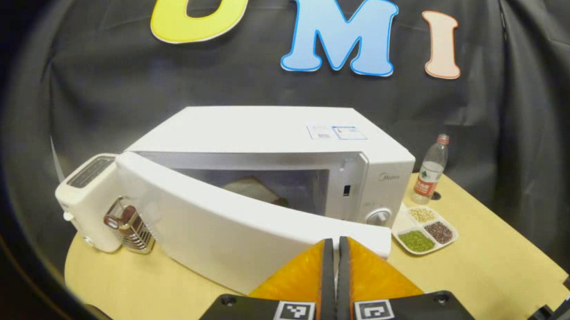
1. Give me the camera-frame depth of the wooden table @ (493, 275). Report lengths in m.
0.266 m
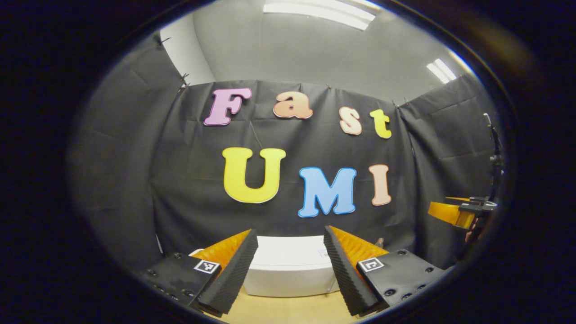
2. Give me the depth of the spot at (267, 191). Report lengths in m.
0.754 m
